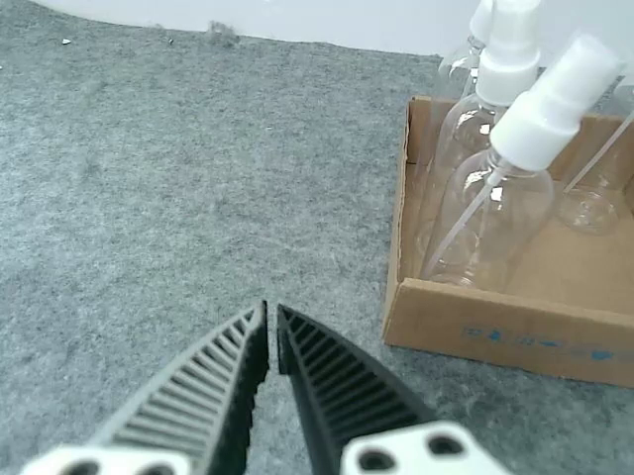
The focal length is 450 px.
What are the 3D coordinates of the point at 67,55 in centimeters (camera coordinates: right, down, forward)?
(-26.9, -20.3, 48.6)

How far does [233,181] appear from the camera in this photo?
1.131ft

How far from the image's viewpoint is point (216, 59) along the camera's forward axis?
479mm

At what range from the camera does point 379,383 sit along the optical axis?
0.310ft

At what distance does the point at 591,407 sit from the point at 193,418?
0.222 metres

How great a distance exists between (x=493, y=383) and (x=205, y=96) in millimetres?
351

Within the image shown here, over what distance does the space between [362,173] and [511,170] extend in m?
0.169

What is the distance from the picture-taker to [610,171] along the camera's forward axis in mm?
322

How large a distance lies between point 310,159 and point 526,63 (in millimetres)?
189

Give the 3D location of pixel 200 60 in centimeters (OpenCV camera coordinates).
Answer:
(-12.2, -19.4, 47.7)

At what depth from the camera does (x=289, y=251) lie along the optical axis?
0.297m

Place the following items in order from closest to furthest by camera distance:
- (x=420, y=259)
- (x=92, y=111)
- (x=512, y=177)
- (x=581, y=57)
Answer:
(x=581, y=57), (x=512, y=177), (x=420, y=259), (x=92, y=111)

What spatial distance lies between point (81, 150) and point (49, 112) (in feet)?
0.260

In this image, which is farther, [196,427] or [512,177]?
[512,177]

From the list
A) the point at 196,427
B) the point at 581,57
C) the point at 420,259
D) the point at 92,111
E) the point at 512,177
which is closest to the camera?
the point at 196,427

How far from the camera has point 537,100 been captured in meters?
0.156

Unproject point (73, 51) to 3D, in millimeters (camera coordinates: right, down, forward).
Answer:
(-266, -210, 493)

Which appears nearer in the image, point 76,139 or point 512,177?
point 512,177

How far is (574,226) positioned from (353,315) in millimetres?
178

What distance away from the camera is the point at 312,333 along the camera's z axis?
0.117 meters

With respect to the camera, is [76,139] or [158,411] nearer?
[158,411]

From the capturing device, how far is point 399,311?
21.9 cm

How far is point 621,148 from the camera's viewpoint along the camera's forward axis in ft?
1.012
